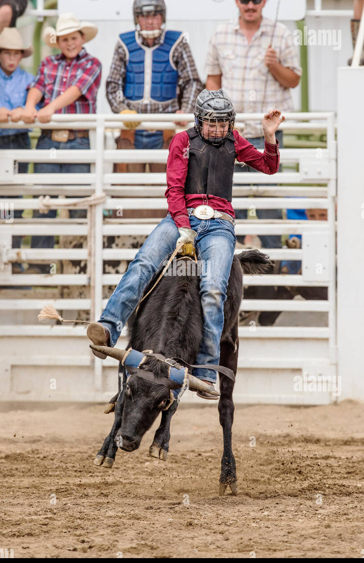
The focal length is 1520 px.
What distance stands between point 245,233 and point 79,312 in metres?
2.13

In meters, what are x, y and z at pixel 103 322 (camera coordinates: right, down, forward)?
(-0.52, 0.27, 10.01)

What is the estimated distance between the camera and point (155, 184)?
17.4 metres

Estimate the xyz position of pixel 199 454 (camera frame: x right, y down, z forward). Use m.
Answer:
(0.15, 1.54, 13.50)

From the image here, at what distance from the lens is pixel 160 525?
354 inches

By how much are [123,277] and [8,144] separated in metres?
7.36

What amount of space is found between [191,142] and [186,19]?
24.2ft

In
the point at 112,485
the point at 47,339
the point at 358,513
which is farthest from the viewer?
the point at 47,339

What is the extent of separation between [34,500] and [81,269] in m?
7.16

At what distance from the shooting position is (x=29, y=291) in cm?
1776

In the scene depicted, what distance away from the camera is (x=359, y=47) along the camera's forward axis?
1731 centimetres

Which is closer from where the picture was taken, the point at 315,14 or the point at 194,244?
the point at 194,244

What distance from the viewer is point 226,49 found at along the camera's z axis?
17107mm

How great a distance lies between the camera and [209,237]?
35.7ft

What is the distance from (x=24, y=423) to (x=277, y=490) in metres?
5.09

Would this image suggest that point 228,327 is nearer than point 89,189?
Yes

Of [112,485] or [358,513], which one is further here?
[112,485]

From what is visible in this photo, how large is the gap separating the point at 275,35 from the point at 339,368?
379 cm

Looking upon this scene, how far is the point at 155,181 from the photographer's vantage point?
16820 millimetres

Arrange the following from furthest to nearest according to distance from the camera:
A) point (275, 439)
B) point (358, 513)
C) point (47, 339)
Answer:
point (47, 339) → point (275, 439) → point (358, 513)

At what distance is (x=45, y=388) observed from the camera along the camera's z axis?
16.9m

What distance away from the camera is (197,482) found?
38.1 ft
